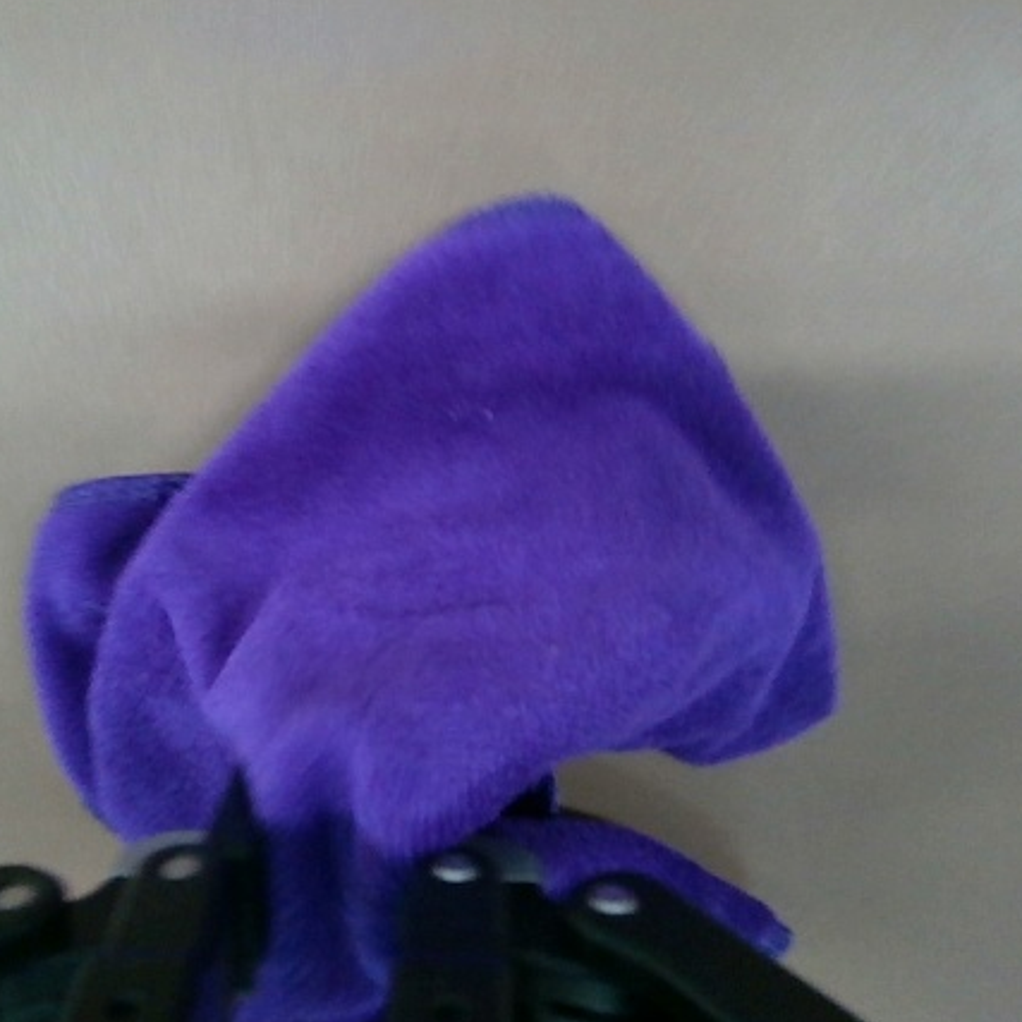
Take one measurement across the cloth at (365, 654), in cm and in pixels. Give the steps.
True span ≈ 14.5 cm
Edge pixels: (112, 826), (742, 400)
Apparent span = sqrt((742 - 112)^2 + (826 - 400)^2) = 761 px
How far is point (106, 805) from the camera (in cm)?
17.8
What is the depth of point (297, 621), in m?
0.15
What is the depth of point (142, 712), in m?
0.17
